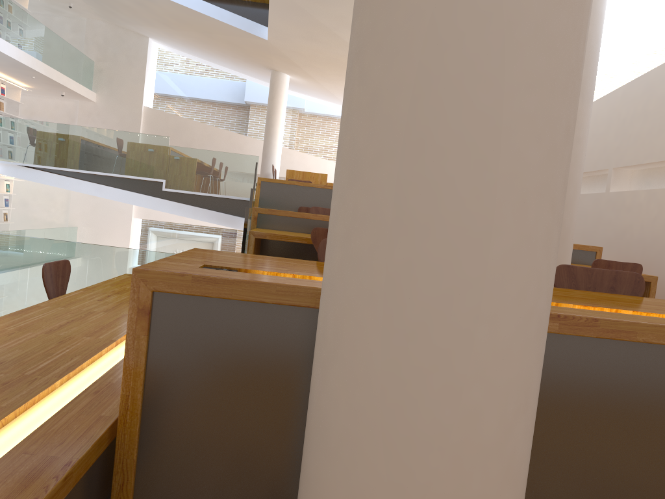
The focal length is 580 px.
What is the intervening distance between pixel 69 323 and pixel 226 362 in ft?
4.15

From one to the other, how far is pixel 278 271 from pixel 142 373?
1.46ft

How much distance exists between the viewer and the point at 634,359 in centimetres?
140

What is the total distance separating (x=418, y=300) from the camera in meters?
0.91

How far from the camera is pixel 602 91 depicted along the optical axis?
687 cm

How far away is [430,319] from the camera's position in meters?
0.90

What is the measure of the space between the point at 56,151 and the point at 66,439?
1009cm

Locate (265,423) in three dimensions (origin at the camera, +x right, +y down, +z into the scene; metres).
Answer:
(-0.16, 0.41, 1.37)

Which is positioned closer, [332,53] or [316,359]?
[316,359]

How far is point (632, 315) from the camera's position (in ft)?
4.96

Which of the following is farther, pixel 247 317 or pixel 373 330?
pixel 247 317

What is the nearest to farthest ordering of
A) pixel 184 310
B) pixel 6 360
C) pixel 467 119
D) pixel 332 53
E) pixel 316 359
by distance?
pixel 467 119, pixel 316 359, pixel 184 310, pixel 6 360, pixel 332 53

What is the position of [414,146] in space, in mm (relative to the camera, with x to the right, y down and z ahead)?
(128, -162, 906)

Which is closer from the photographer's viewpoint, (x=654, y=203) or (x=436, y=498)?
(x=436, y=498)

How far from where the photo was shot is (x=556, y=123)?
0.93 metres

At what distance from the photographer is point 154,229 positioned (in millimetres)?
14953

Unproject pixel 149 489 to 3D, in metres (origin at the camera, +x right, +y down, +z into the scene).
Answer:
(-0.43, 0.57, 1.36)

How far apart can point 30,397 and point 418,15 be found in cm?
131

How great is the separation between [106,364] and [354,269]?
1.27 metres

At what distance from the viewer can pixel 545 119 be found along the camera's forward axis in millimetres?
911

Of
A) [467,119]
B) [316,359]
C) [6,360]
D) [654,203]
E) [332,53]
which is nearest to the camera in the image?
[467,119]

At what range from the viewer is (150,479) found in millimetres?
1358

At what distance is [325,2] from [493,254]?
23.7 feet
